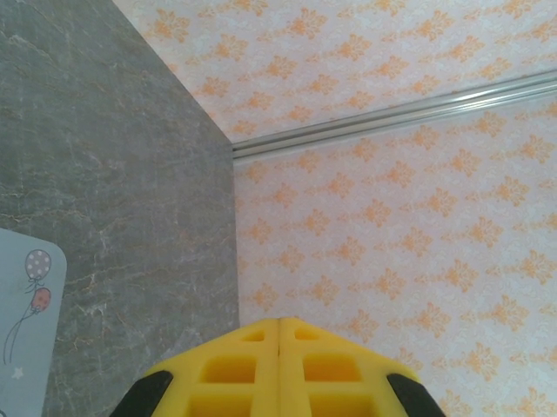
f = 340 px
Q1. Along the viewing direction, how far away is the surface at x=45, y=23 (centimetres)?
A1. 31.7 centimetres.

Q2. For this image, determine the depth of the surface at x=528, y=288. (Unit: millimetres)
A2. 576 millimetres.

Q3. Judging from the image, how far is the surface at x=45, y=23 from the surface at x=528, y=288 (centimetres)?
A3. 76.2 centimetres.

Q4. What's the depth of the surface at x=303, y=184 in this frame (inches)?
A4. 29.6 inches.

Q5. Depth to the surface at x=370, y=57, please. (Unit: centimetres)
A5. 58.1 centimetres.

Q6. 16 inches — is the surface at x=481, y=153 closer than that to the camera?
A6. No.

